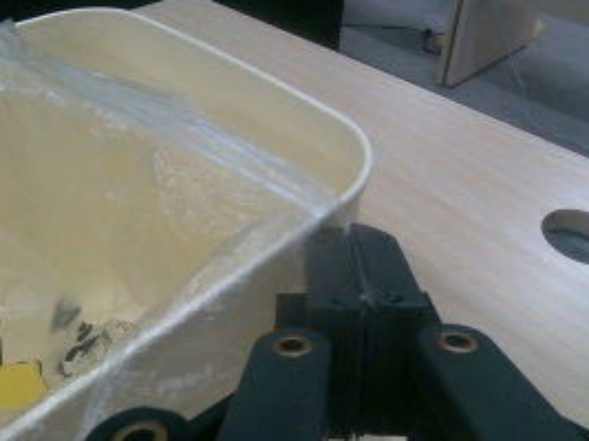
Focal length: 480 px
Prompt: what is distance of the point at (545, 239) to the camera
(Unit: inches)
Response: 11.7 in

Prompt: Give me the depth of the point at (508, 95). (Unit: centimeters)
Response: 167.2 cm

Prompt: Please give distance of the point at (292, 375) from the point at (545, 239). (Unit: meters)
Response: 0.284 m

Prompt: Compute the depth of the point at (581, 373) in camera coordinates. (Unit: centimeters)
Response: 22.6 cm

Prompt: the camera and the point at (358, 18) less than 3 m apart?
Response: yes

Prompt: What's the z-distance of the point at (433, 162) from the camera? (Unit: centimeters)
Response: 35.3 cm

